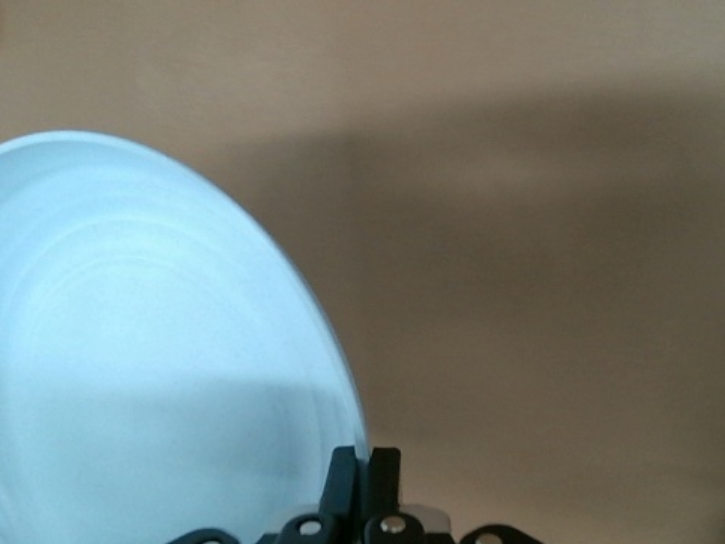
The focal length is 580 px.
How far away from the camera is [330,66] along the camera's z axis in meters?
0.36

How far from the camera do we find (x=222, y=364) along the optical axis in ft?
0.60

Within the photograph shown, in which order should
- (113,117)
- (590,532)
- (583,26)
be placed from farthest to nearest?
(113,117), (590,532), (583,26)

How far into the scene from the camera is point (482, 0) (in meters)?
0.30

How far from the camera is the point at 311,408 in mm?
172

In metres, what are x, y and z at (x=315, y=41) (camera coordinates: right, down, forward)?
(-0.028, -0.141, 0.356)

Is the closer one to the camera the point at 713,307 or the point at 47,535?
the point at 47,535

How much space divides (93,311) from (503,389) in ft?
0.82

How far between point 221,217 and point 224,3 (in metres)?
0.27

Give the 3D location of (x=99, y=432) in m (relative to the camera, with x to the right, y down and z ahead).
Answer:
(-0.090, 0.055, 0.206)

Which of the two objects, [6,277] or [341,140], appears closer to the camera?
[6,277]

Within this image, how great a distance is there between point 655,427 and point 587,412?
0.124 feet

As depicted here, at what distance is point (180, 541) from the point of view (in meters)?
0.11

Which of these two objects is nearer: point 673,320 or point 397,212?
point 673,320

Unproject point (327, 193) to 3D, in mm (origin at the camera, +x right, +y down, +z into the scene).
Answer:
(-22, -52, 383)

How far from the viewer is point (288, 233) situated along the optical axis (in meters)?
0.41

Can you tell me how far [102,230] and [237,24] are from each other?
243 millimetres

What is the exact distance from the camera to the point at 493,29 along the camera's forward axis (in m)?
0.30

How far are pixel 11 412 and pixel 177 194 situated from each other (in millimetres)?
109

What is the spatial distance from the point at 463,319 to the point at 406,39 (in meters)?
0.17

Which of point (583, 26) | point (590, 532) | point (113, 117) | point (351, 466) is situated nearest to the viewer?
point (351, 466)

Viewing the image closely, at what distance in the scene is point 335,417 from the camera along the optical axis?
0.17m

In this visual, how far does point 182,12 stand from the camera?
1.306 ft
